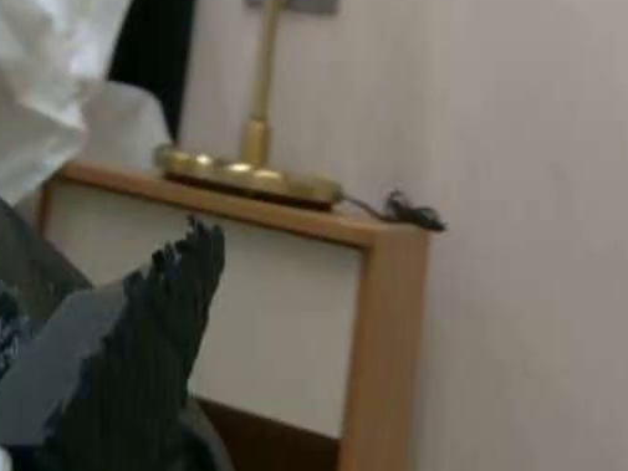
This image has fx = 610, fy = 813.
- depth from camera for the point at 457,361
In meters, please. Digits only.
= 0.948
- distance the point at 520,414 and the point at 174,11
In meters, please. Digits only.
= 0.778
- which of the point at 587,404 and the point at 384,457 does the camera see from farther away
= point at 587,404
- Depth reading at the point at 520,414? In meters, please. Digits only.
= 0.908
